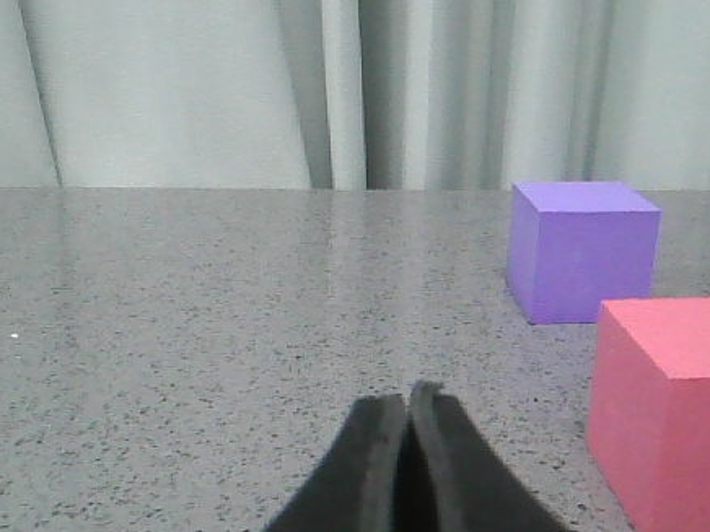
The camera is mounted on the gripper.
The depth of the point at column 560, row 285 is 39 centimeters.
Of the point at column 492, row 425 and the point at column 482, row 87, the one farther from the camera is the point at column 482, row 87.
Between the point at column 686, row 100 and the point at column 235, row 401, the greater distance from the camera belongs to the point at column 686, row 100.
The distance from the point at column 111, row 122 to the point at column 541, row 524 is 62 centimeters.
The picture puts the point at column 541, row 524 at a depth of 8 centimeters.
